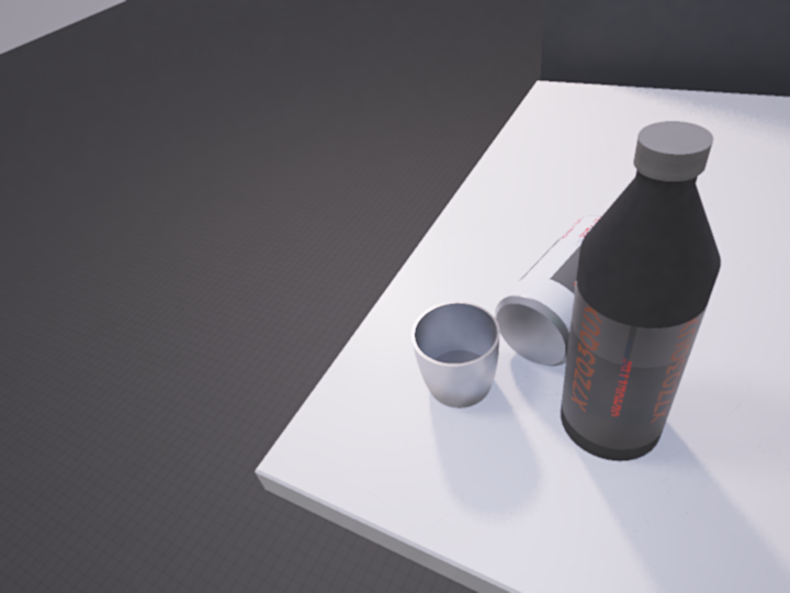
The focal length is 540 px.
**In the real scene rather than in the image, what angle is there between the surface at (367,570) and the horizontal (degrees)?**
0

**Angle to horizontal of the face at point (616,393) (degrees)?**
90

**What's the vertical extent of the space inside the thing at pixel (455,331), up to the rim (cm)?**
4.8

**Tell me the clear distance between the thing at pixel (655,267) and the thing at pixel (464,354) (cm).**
4.6

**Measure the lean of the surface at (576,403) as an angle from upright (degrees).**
0

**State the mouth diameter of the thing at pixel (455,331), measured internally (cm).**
5.9

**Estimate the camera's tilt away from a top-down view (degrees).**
47

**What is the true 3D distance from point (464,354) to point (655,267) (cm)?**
19.8

